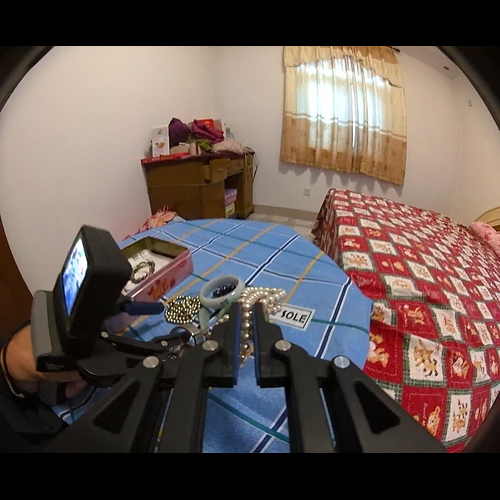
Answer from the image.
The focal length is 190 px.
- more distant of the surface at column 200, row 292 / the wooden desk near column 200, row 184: The wooden desk near column 200, row 184.
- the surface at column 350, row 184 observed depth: 184.9 centimeters.
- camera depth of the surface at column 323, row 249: 103.8 centimeters.
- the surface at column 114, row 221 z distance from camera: 117.0 centimeters.
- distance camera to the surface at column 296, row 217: 230.2 centimeters.
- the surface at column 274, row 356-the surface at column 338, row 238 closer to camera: The surface at column 274, row 356.
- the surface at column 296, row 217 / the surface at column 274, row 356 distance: 239.1 centimeters.
